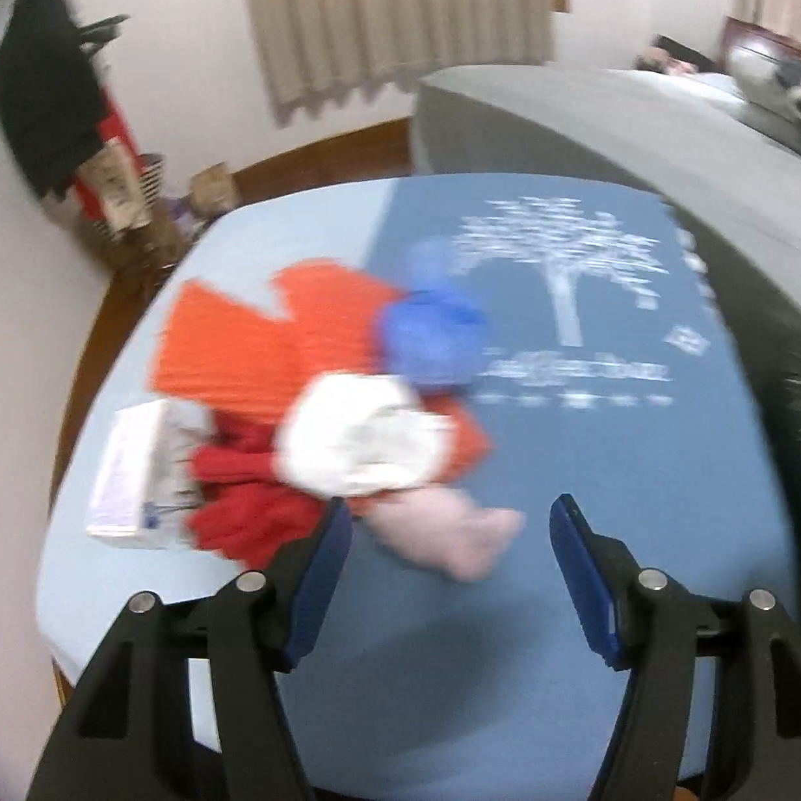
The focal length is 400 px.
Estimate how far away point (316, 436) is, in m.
0.151
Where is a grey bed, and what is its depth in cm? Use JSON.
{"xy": [679, 151], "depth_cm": 62.2}
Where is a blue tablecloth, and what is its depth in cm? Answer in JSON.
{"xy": [581, 476], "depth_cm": 21.4}
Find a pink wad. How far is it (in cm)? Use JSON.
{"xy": [458, 538], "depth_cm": 16.4}
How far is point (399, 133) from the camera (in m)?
1.808
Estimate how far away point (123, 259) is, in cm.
113.2
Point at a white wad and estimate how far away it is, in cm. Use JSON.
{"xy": [360, 444], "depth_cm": 15.7}
